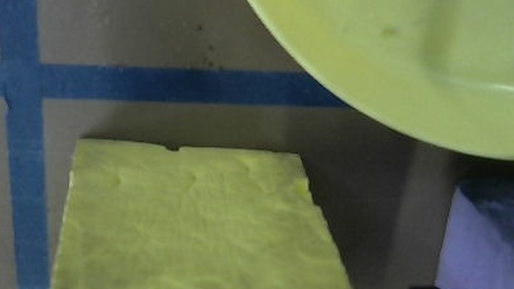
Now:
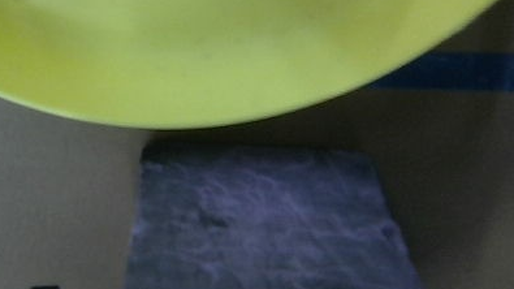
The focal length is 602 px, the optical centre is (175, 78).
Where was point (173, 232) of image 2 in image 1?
out of view
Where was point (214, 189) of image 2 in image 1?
out of view
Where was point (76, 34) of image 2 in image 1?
[446, 73]
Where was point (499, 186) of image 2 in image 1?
out of view
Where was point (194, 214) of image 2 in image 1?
out of view
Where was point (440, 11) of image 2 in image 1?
out of view
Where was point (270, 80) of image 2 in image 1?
out of view
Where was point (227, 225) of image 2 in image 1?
out of view
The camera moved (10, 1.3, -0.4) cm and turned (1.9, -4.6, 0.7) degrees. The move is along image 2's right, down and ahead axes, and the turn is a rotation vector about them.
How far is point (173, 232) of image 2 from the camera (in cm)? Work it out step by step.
Same point in image 1: out of view, so can't triangulate
Depth by eye ~ 13.1 cm
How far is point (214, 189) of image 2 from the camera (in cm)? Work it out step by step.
Same point in image 1: out of view, so can't triangulate
Depth by eye ~ 14.5 cm
